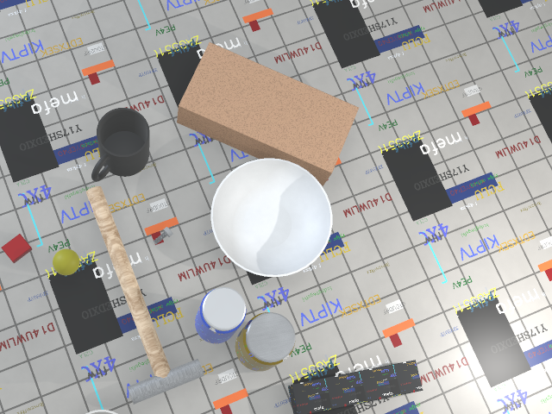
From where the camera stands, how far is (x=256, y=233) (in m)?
1.336

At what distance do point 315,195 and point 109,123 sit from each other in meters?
0.335

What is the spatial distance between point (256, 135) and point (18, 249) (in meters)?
0.397

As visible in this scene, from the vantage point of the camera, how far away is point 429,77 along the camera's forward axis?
145.7cm

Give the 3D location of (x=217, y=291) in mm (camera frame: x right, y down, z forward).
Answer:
(-79, 115, 1154)

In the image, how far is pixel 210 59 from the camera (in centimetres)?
132.7

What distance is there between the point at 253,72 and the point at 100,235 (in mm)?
346

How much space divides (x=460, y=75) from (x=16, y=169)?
750 mm

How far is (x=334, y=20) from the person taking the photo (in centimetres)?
146.0

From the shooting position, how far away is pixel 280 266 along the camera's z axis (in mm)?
1309

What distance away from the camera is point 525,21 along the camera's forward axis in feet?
4.965

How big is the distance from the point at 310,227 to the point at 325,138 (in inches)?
5.53

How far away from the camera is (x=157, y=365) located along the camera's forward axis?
1239 mm

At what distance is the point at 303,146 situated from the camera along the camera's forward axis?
1311 mm

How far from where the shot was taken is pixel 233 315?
1149 mm

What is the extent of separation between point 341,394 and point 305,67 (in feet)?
1.765

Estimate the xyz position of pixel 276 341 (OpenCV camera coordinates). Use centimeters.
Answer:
(0.1, 18.4, 116.5)

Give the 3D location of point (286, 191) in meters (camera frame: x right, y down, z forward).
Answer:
(0.017, -0.024, 1.354)
